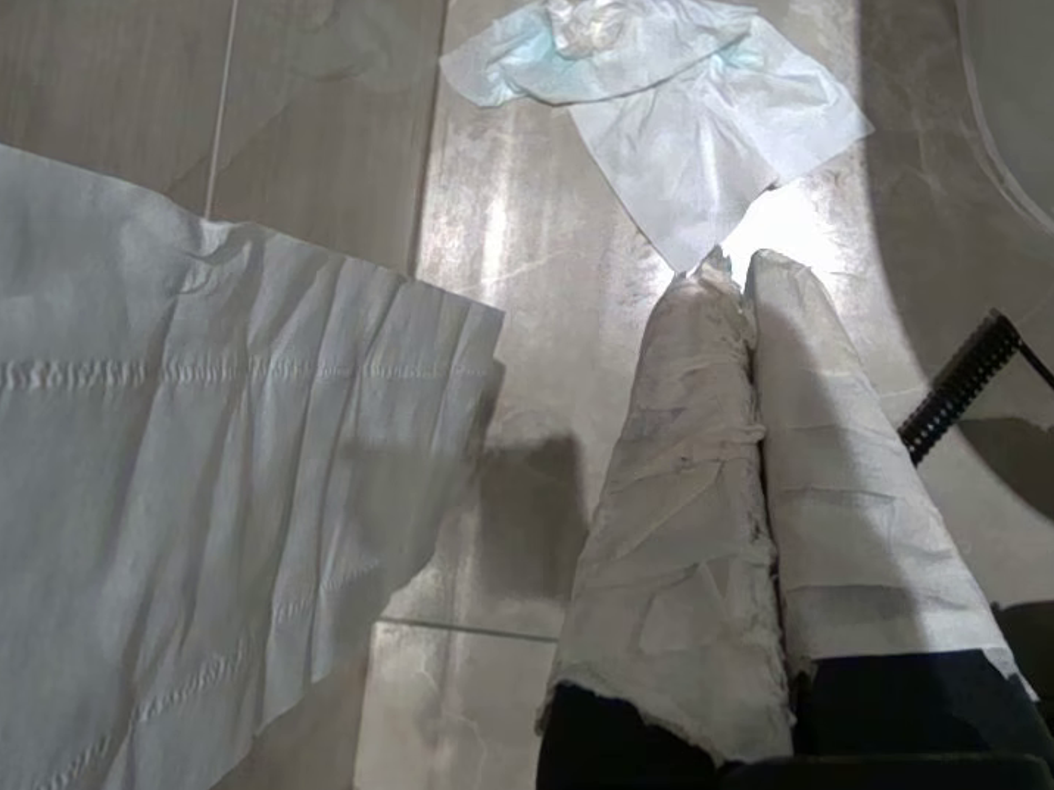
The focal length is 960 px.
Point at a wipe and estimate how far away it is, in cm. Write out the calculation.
Location: (714, 114)
Opposite edges: (599, 165), (730, 4)
Apparent size = sqrt((730 - 599)^2 + (165 - 4)^2) = 208 px
Real size ≈ 13.6 cm
Depth = focal length * real size / apparent size = 960 * 13.6 / 208 = 62.8 cm
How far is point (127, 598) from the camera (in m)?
0.135
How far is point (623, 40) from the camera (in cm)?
62.2
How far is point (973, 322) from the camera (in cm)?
62.9
